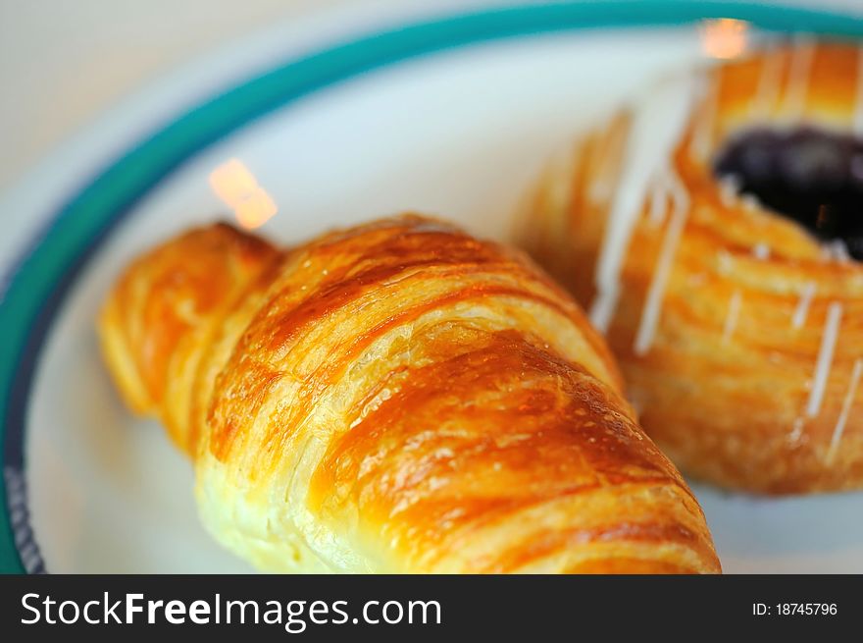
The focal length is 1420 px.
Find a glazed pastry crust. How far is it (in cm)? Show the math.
Pixel: (393, 407)
Endpoints: (104, 309), (702, 515)
Size in the image = sqrt((702 - 104)^2 + (515 - 309)^2) = 632 px
Actual size ≈ 9.0 cm
Depth = focal length * actual size / size in the image = 1420 * 9.0 / 632 = 20.2 cm
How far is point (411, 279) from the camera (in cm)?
20.4
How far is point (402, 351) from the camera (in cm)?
20.2
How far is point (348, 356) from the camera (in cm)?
20.0
